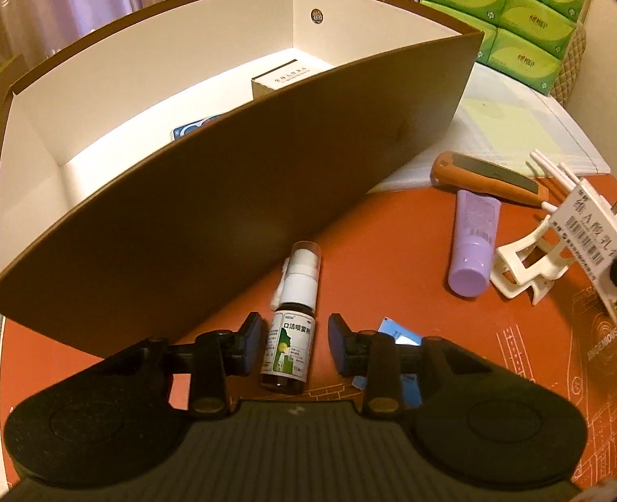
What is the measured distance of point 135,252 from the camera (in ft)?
0.299

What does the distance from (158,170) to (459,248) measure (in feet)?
0.573

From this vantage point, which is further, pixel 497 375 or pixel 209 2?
pixel 209 2

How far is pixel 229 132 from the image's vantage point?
0.284 ft

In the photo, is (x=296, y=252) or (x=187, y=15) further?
(x=187, y=15)

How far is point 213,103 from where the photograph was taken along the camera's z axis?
0.274 meters

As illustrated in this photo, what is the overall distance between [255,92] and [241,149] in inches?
7.52

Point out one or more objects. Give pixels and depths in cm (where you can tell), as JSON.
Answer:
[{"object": "purple tube", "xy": [472, 241], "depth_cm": 17.5}, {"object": "small spray bottle", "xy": [290, 345], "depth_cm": 14.2}, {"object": "brown box", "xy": [223, 217], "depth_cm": 11.6}, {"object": "white clip", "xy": [520, 269], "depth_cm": 16.5}, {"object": "small white carton", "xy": [280, 80]}]

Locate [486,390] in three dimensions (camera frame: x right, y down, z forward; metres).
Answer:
(0.045, 0.035, 0.059)

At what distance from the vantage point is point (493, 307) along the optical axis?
0.589 feet

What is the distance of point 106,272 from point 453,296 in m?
0.196

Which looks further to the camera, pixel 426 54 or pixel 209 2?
pixel 209 2

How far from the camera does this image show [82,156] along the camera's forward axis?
0.777 ft

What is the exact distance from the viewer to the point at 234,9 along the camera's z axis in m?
0.244

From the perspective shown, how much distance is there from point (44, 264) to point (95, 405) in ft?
0.148

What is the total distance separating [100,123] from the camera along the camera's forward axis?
23.6 centimetres

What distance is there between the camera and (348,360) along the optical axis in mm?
101

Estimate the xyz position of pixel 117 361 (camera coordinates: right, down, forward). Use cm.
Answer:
(-5.9, 3.4, 7.4)
